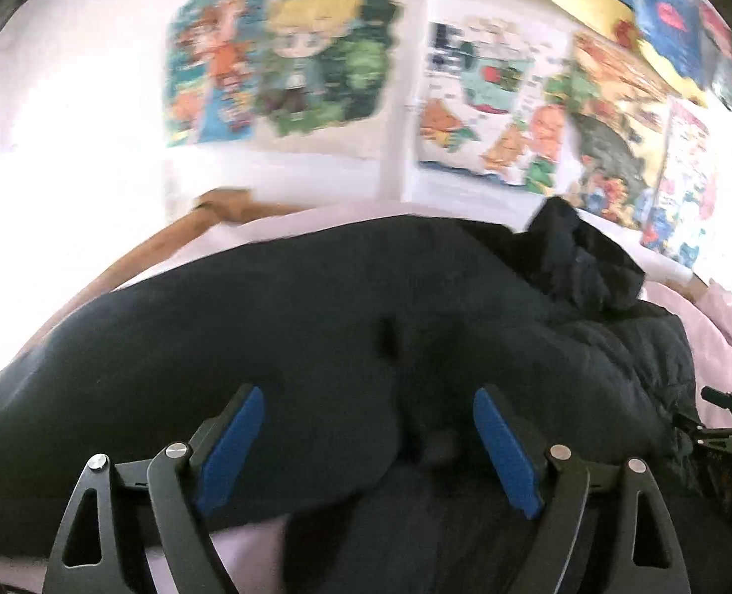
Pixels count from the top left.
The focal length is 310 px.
How far back from the lens is the surface at (584, 337)? Roughly is fine. Reply in plain English.
Answer: Depth: 27 centimetres.
How far from the camera would you say the surface at (490, 280) is? Roughly is fine. Reply in plain English.
Answer: 32 centimetres or so.
Range to the surface at (542, 87)? Roughly is fine. Reply in plain English.
Answer: I'd estimate 37 centimetres.
